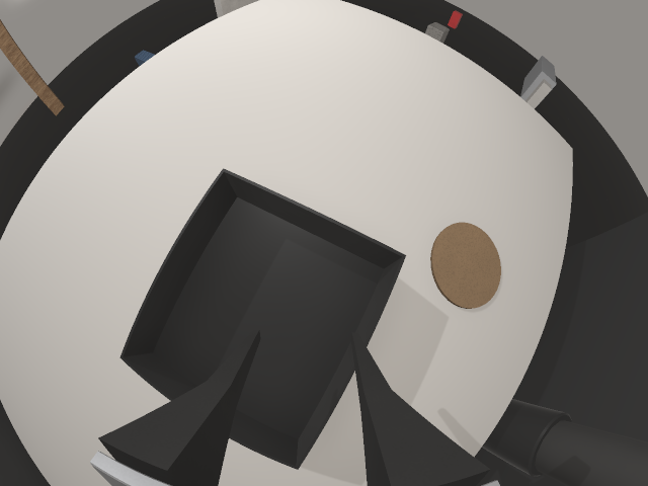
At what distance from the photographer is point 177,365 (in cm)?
17.7

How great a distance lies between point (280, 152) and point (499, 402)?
347 millimetres

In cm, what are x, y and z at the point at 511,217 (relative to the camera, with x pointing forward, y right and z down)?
(24.3, 22.2, -3.1)

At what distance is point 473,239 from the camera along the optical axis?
0.226 metres

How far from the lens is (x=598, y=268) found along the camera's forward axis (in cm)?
33.1

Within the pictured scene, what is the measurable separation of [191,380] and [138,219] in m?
0.167

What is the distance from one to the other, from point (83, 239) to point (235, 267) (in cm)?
20.7

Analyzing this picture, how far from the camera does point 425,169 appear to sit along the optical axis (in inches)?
9.85

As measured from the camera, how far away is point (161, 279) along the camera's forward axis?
160 millimetres

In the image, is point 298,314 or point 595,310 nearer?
point 298,314

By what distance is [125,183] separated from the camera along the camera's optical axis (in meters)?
0.225

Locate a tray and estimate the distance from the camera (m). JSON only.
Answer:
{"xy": [273, 291], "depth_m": 0.202}

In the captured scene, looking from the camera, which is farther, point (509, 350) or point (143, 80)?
point (143, 80)

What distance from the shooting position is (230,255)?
0.683ft

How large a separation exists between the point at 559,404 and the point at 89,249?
2.460 feet

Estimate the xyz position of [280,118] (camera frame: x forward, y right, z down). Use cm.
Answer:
(25.8, -4.8, -13.8)

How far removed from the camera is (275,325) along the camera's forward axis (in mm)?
194

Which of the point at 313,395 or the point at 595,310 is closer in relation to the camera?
the point at 313,395

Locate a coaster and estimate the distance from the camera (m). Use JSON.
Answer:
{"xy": [466, 265], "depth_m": 0.218}
